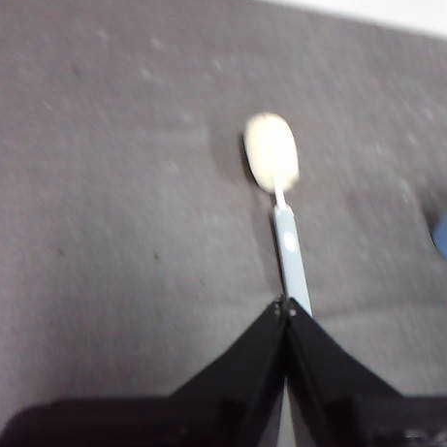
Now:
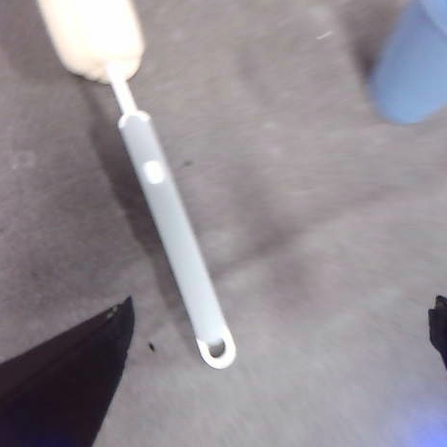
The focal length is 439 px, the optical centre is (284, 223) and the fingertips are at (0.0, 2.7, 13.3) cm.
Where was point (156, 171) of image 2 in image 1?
[291, 243]
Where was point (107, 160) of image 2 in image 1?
[258, 232]
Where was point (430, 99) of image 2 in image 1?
out of view
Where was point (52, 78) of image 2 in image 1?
[237, 181]
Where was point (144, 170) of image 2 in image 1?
[284, 240]
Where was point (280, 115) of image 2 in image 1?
[370, 236]
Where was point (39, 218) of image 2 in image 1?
[213, 254]
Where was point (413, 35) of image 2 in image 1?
out of view
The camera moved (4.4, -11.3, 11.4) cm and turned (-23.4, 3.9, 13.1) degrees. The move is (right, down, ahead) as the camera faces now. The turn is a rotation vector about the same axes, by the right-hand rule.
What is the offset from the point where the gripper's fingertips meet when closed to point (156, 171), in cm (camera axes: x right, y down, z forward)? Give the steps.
Match in image 1: (291, 243)
Lens distortion: small
Corrected for the turn = (291, 243) rotated by (23.4, -3.9, -13.1) degrees = (243, 59)
Shift in y = 59 - 171 = -112 px
Pixels from centre = 59 - 223 = -164 px
Depth = (focal length * move down - pixels from centre * move ahead) / shift = (439 * (-11.3) - (-164) * 11.4) / (-112) = (-4960.7 - (-1869.6)) / (-112) = -3091.1 / (-112) = 27.6 cm
Right of the camera = (x - centre x) * depth / focal length = (156 - 284) * 27.6 / 439 = -8.0 cm
Down from the camera = (y - centre y) * depth / focal length = (171 - 223) * 27.6 / 439 = -3.3 cm
Offset = (right, down, depth) - fingertips = (-8.0, -3.3, 27.6) - (0.0, 2.7, 13.3) = (-8.0, -6.0, 14.3) cm
Is that point where the fingertips would close? no
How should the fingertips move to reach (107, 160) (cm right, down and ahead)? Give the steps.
Match in image 1: (258, 232)
Lens distortion: small
Corrected for the turn = (258, 232) rotated by (23.4, -3.9, -13.1) degrees = (206, 55)
Shift in y = 55 - 160 = -105 px
Pixels from centre = 55 - 223 = -168 px
Depth = (focal length * move down - pixels from centre * move ahead) / shift = (439 * (-11.3) - (-168) * 11.4) / (-105) = (-4960.7 - (-1915.2)) / (-105) = -3045.5 / (-105) = 29.0 cm
Right of the camera = (x - centre x) * depth / focal length = (107 - 284) * 29.0 / 439 = -11.7 cm
Down from the camera = (y - centre y) * depth / focal length = (160 - 223) * 29.0 / 439 = -4.2 cm
Offset = (right, down, depth) - fingertips = (-11.7, -4.2, 29.0) - (0.0, 2.7, 13.3) = (-11.7, -6.9, 15.7) cm
Is that point where the fingertips would close? no
